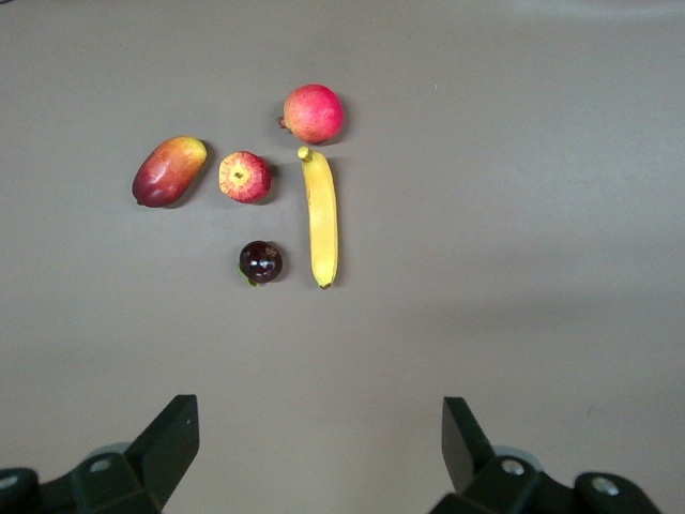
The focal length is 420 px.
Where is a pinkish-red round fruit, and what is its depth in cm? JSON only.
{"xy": [313, 109], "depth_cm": 52.6}
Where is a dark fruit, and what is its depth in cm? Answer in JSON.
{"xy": [260, 265], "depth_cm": 56.9}
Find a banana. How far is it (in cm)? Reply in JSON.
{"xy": [317, 174], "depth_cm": 55.4}
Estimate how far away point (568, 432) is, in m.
0.618
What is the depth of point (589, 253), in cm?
59.2
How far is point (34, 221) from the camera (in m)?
0.629
